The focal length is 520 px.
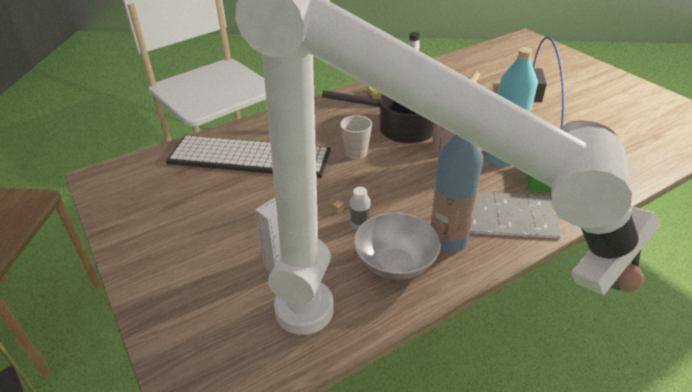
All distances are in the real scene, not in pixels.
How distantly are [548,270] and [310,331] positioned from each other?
4.494ft

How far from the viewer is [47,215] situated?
1685 millimetres

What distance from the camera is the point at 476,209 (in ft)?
4.152

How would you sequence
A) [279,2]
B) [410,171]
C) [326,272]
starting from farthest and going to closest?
[410,171] → [326,272] → [279,2]

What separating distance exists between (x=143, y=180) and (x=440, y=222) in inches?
31.13

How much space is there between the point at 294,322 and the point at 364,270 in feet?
0.697

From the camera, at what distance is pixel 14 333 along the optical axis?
5.188ft

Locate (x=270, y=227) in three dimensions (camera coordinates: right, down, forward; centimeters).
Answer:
(-14.8, 6.2, 102.9)

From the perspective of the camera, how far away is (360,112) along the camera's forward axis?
163.9 cm

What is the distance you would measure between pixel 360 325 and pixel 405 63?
57.3 cm

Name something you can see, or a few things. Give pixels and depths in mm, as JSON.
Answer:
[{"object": "bowl", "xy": [397, 245], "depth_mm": 1181}, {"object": "keyboard", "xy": [232, 154], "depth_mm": 1443}, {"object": "cup", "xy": [356, 139], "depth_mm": 1392}, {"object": "book", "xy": [515, 216], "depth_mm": 1245}]

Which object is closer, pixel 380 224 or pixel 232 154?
pixel 380 224

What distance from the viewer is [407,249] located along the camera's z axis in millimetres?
1171

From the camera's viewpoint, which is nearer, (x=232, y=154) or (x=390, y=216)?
(x=390, y=216)

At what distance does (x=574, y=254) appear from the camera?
212.7cm

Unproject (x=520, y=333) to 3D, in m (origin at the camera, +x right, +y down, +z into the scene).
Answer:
(0.611, 0.482, 1.840)

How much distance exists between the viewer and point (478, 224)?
1226 millimetres

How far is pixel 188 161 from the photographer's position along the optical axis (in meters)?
1.428
